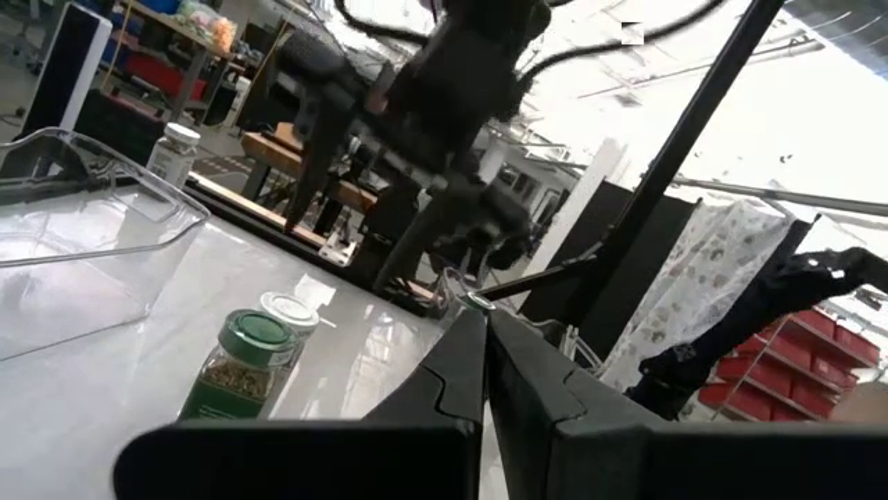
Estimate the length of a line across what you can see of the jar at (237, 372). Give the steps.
Real size ≈ 4.1 cm
Edge pixels: (207, 358), (271, 388)
Size in the image = √((271 - 207)² + (388 - 358)²) = 71 px
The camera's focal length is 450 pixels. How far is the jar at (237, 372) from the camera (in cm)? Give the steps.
Distance from the camera = focal length × real size / size in the image = 450 × 4.1 / 71 = 26.0 cm
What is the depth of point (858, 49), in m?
2.06
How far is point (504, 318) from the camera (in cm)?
9.7
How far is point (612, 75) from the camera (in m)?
4.21
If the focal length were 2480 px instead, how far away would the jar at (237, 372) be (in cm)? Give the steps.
Distance from the camera = focal length × real size / size in the image = 2480 × 4.1 / 71 = 143.2 cm
